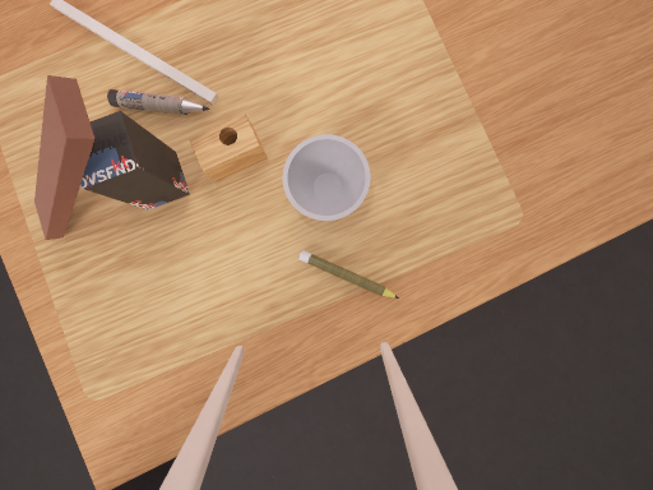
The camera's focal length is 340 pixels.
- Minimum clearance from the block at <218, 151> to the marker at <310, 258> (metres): 0.113 metres
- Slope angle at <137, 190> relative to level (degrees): 90°
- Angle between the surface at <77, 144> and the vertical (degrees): 0°
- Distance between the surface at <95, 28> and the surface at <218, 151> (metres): 0.231 metres
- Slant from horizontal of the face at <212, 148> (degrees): 0°
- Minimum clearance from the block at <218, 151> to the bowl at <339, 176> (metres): 0.032 metres
